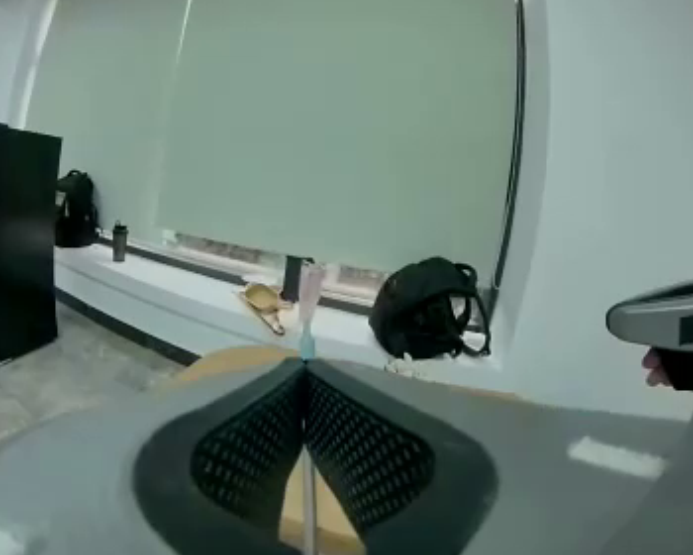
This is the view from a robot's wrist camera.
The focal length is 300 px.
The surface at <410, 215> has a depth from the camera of 124.0 cm.
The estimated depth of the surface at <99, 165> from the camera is 138.7 cm.
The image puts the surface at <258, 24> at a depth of 107.8 cm.
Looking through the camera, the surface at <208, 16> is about 108.3 cm away.
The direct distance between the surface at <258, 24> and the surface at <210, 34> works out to 28.1 cm.
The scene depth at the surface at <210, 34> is 111.1 cm.
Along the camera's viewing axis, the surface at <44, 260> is 97.1 cm out.
